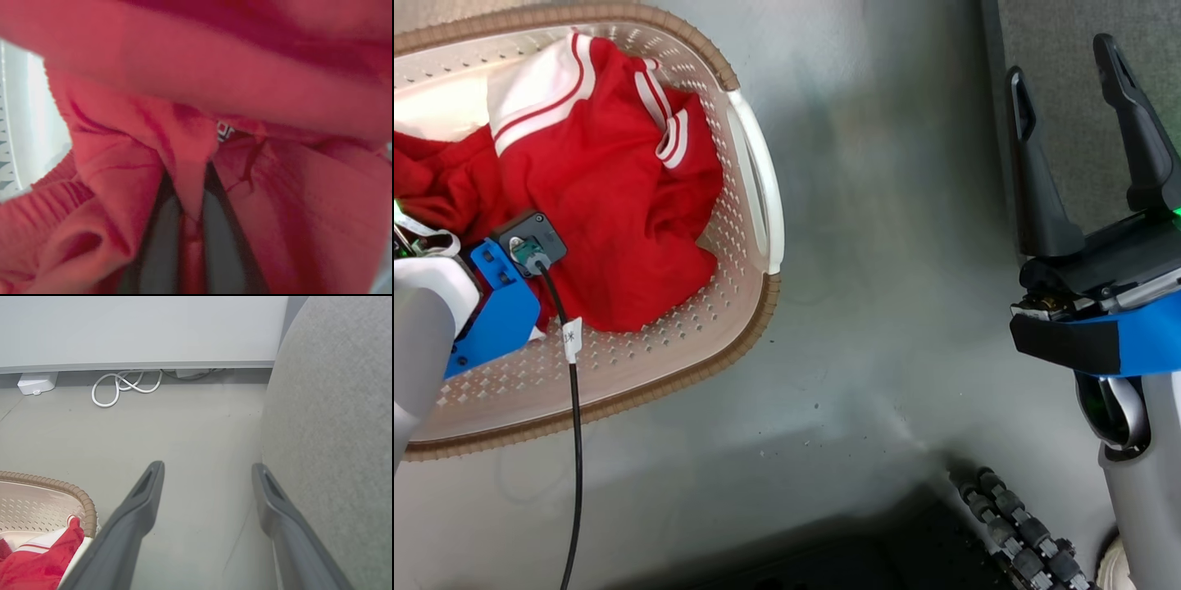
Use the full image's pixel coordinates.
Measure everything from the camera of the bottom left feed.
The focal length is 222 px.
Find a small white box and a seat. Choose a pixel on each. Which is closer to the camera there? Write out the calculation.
Small white box: pixel (37, 381), depth ≈ 62.6 cm
Seat: pixel (374, 454), depth ≈ 10.1 cm
Depths: 10.1 < 62.6
Closer to the camera: seat
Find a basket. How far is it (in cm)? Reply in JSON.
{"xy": [12, 477], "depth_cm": 26.4}
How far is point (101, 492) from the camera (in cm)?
42.7
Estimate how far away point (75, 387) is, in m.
0.653
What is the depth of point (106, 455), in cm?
48.6
